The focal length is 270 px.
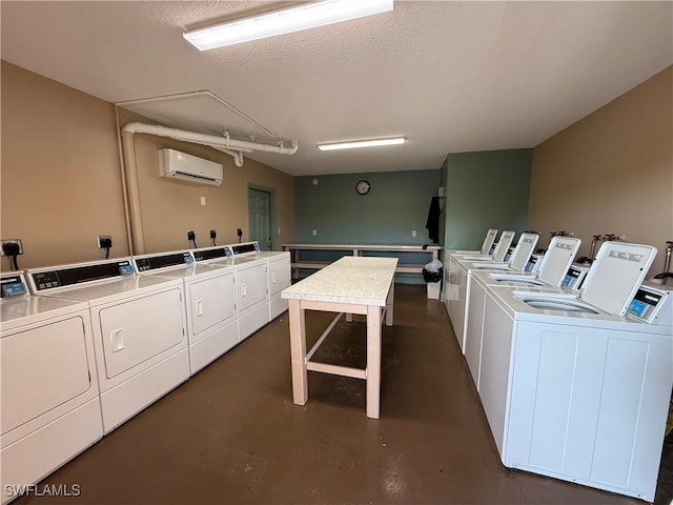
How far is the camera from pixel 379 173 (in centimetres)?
597

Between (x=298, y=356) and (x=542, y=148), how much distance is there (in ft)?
13.8

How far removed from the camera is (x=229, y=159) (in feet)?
13.4

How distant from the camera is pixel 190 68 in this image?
1.94m

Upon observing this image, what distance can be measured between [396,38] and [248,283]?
2734mm

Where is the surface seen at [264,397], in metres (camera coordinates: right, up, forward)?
(-0.59, -1.19, 2.21)

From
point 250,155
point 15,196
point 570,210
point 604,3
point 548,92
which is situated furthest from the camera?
point 250,155

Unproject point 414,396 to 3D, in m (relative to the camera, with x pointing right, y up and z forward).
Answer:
(0.65, -1.18, 2.22)

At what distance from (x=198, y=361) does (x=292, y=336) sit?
112 cm

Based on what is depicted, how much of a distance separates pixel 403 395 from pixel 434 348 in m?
0.96

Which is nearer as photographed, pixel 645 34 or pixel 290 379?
pixel 645 34

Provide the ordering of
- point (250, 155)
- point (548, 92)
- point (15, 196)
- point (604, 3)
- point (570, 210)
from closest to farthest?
1. point (604, 3)
2. point (15, 196)
3. point (548, 92)
4. point (570, 210)
5. point (250, 155)

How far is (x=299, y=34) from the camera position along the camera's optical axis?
1569 millimetres

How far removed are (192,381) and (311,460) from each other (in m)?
1.39

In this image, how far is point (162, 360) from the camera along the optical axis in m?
2.16

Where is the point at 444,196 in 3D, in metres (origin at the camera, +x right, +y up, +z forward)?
(1.94, 1.01, 4.84)

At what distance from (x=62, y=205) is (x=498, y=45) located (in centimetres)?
336

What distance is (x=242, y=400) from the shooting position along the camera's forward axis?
217 centimetres

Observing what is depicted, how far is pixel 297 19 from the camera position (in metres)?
1.40

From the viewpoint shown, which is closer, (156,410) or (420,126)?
(156,410)

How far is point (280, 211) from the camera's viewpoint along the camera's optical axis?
18.9 ft

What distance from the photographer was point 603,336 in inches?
53.1

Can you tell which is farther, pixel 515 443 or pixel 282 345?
pixel 282 345
